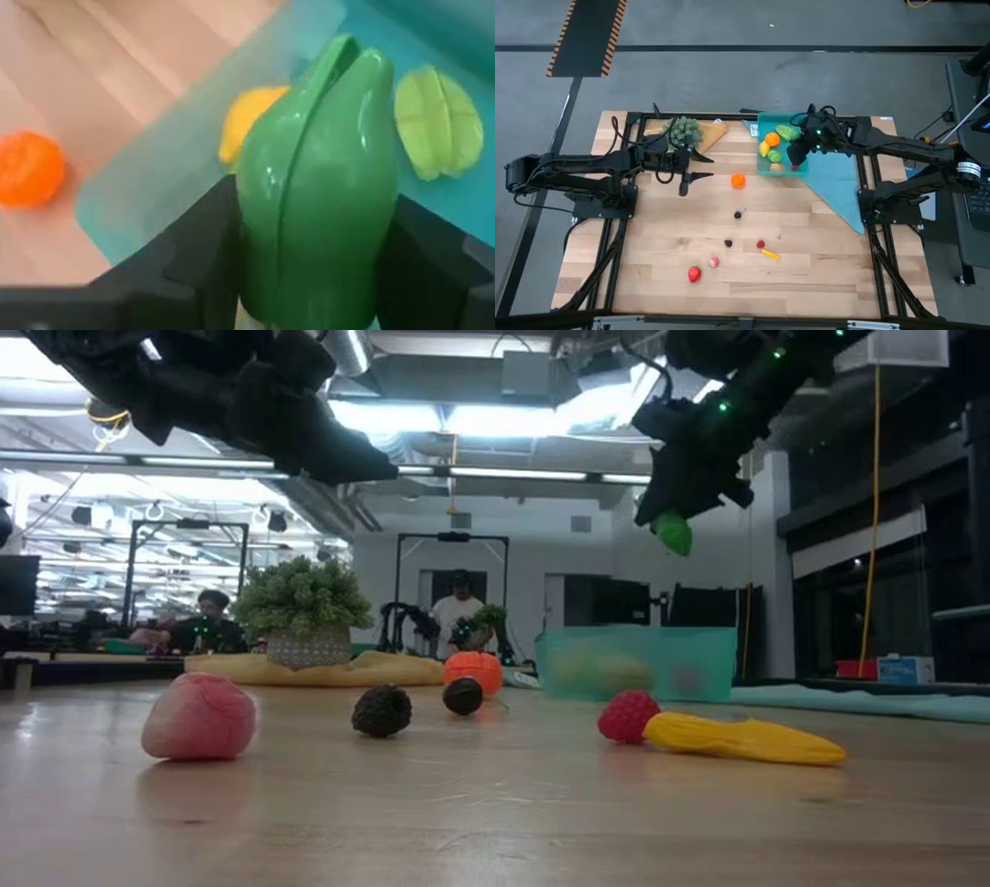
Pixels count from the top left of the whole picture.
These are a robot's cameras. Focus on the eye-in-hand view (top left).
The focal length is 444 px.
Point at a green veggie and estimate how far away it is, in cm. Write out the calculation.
Location: (316, 211)
Endpoints: (240, 209), (396, 202)
Size in the image = √((396 − 240)² + (209 − 202)²) = 156 px
Actual size ≈ 2.9 cm
Distance from the camera = focal length × actual size ÷ size in the image = 444 × 2.9 ÷ 156 = 8.3 cm
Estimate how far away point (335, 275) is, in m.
0.083
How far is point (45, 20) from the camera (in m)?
0.376
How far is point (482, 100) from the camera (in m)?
0.304
